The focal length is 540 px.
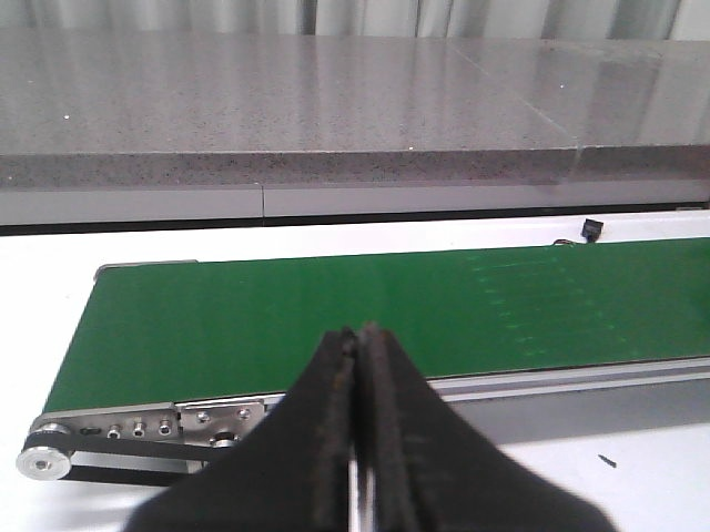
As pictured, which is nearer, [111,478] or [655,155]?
[111,478]

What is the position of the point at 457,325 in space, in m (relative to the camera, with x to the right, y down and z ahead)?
(0.075, 0.062, 0.403)

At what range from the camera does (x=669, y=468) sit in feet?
1.272

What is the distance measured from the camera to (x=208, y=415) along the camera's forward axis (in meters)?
0.333

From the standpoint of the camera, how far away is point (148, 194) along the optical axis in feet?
2.000

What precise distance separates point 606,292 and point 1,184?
596 millimetres

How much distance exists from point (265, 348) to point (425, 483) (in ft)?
1.058

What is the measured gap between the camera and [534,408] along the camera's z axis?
0.430 metres

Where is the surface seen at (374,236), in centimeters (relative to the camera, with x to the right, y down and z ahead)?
(2.2, -0.6, 63.8)

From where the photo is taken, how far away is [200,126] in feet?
2.120

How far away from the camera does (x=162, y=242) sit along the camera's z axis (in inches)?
23.86

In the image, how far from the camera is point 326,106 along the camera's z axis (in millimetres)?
736

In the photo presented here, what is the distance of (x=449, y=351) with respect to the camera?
14.88 inches

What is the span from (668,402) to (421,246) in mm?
283

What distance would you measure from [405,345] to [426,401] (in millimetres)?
305

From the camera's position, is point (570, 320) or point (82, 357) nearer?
point (82, 357)

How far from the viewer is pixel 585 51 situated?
1.121 meters

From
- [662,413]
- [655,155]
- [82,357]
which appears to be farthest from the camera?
[655,155]

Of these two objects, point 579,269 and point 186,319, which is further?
point 579,269

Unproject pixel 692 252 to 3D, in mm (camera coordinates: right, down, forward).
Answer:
(311, 10, 506)

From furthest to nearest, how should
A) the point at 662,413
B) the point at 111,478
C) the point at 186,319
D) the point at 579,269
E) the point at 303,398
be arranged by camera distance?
the point at 579,269, the point at 662,413, the point at 186,319, the point at 111,478, the point at 303,398

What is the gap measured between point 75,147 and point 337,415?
1.926 ft

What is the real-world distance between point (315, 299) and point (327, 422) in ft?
1.138
